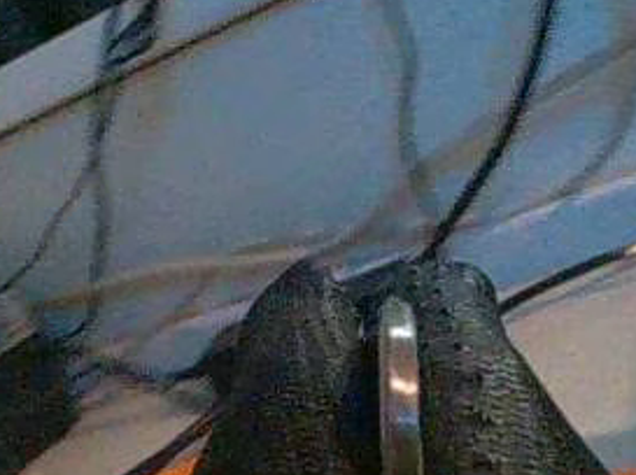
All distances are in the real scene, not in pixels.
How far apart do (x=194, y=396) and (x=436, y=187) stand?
189 millimetres

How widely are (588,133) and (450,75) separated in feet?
0.252

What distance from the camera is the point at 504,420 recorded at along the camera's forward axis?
6.9 cm

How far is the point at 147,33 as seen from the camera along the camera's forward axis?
1.482 feet

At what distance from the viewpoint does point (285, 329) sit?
3.18 inches

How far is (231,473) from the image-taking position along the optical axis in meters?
0.065

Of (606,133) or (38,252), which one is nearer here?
(606,133)

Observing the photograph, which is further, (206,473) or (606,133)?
(606,133)

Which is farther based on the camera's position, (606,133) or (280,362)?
(606,133)

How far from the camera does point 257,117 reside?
21.38 inches

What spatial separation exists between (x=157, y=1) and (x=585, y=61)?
0.700ft

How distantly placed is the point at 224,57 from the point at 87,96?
0.105 metres

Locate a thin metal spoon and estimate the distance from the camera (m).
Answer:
(401, 396), 0.071 m

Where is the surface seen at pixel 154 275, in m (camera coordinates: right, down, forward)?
(-0.105, 0.025, 0.604)

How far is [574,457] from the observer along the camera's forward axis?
0.068 metres

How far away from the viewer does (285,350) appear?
77 mm

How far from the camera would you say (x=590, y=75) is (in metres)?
0.478

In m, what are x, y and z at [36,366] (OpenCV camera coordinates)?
(-0.182, 0.083, 0.604)
